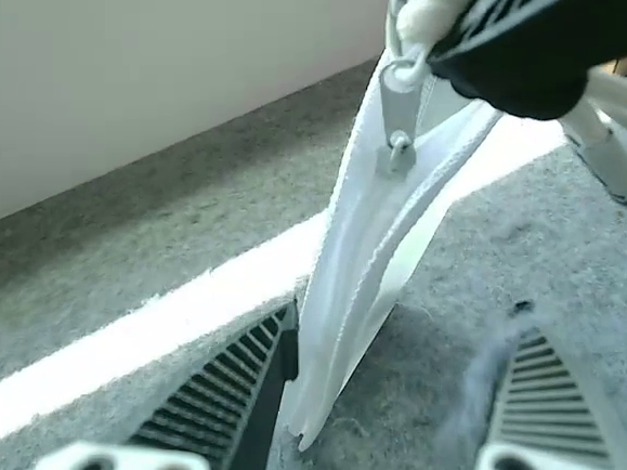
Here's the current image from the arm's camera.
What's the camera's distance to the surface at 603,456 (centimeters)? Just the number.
7.3

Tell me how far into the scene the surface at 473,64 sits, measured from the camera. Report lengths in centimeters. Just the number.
7.8

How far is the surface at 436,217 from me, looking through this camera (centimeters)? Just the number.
39.2

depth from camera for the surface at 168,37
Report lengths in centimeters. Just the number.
48.0

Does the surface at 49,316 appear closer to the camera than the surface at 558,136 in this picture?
yes

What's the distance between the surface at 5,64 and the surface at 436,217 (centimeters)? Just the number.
38.6

